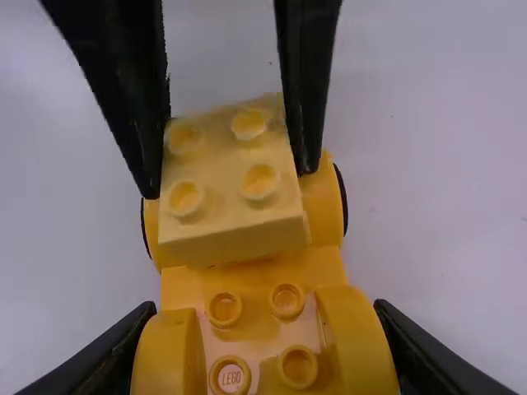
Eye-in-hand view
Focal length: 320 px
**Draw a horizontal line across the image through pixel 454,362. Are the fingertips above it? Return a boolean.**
True

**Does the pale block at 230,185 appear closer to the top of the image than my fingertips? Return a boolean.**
True

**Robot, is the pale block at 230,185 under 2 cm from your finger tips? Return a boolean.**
False

